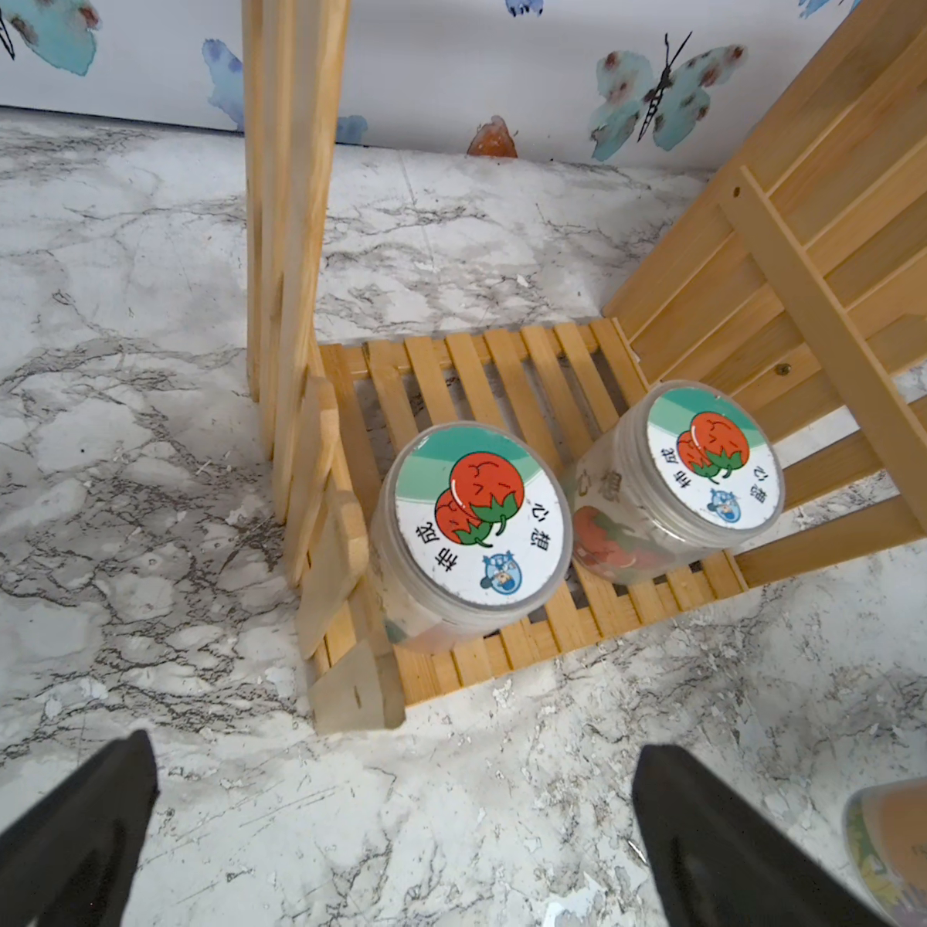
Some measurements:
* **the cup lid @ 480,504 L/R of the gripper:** right
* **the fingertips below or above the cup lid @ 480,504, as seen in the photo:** below
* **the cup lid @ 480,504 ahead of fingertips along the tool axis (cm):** 12.5
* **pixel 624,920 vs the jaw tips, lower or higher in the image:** lower
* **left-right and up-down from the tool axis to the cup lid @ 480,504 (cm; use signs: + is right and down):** 3.7, 2.1
